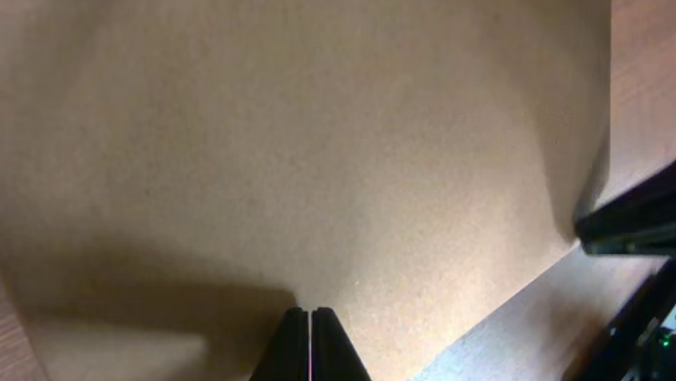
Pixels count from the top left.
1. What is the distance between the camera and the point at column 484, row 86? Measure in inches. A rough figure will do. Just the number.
5
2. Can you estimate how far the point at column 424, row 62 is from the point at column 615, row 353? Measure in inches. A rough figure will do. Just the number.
17
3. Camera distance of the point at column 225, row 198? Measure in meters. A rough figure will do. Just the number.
0.09
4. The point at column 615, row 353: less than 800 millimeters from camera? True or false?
True
